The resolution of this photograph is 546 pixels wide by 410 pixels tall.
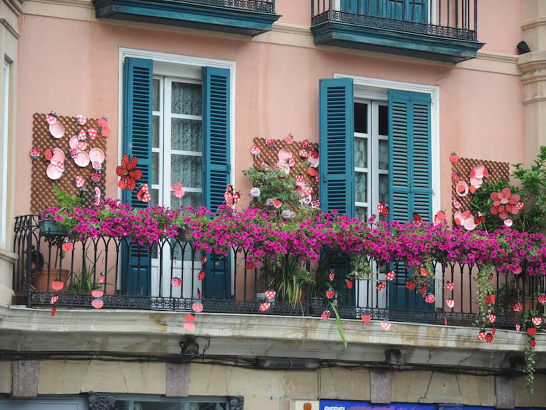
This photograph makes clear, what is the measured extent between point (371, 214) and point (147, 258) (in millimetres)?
3086

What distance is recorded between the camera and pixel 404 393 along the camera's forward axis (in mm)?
17631

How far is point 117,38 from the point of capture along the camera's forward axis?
55.0 feet

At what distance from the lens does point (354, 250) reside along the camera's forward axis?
16604 millimetres

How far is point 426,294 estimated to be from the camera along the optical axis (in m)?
17.4

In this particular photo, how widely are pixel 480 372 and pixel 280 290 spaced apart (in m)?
3.09

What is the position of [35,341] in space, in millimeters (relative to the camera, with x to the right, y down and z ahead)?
(-2517, 1448, 15712)

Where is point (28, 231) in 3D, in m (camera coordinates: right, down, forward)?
(-2.56, 0.28, 15.56)

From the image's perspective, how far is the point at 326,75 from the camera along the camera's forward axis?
1786 centimetres

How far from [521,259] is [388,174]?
1.92 m

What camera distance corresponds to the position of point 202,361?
1658 cm

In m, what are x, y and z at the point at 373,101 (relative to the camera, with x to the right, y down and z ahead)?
(1.25, -1.28, 18.32)

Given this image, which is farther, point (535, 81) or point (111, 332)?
point (535, 81)

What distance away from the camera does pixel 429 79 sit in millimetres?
18503

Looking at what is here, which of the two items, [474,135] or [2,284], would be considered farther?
[474,135]

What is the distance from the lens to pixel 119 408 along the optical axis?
16.3 m

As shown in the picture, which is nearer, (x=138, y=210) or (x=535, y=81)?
(x=138, y=210)

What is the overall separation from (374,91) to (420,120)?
2.20 feet

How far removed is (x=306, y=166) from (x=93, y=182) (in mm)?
2620

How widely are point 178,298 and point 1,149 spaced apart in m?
2.45

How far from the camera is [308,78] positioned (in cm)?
1778
